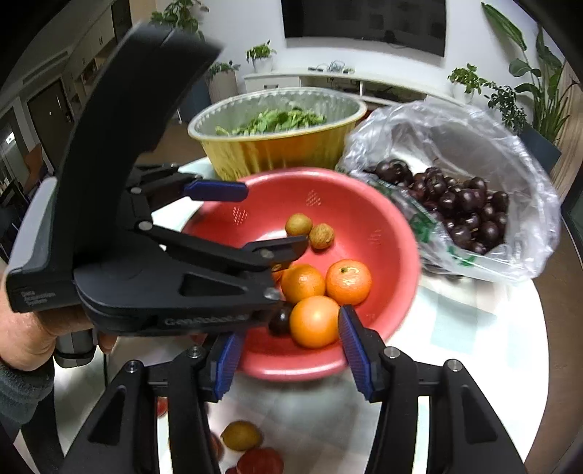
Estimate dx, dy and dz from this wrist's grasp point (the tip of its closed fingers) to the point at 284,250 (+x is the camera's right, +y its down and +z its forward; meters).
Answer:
(-0.007, -0.038, 0.011)

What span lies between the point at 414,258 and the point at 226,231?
0.17 m

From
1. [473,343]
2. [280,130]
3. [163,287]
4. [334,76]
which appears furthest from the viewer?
[334,76]

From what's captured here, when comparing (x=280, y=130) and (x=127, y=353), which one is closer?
(x=127, y=353)

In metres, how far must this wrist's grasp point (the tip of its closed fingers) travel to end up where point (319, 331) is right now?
0.02

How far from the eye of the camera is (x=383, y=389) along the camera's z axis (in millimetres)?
64

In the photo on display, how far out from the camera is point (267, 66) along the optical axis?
1445 millimetres

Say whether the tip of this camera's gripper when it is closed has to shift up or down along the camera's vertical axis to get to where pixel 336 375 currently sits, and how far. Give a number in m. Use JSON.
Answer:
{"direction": "down", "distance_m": 0.059}

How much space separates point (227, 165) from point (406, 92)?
1907 millimetres

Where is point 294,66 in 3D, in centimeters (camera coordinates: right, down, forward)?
(1.8, -171.4, 152.8)

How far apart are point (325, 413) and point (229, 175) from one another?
0.28 meters

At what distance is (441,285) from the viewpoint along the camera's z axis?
191mm

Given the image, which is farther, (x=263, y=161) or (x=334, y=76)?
(x=334, y=76)

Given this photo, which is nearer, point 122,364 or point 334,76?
point 122,364

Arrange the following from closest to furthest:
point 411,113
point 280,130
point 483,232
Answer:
point 483,232
point 411,113
point 280,130

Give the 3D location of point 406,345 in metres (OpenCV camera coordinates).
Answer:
(0.098, 0.079, 0.162)

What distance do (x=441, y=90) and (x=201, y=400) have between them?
7.356ft

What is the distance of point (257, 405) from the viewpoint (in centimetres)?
14.3

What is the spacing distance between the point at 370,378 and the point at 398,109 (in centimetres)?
27.0

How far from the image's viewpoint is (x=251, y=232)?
236mm

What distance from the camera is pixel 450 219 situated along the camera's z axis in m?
0.21

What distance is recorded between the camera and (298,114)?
300 mm

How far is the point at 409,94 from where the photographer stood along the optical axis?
131.3cm

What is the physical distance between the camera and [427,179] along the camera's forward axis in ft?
0.82

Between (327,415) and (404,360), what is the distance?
0.10 metres

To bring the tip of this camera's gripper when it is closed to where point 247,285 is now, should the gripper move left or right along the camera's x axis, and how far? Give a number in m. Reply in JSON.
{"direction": "left", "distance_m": 0.020}

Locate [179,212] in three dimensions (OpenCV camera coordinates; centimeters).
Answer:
(-16.1, -5.7, 28.7)
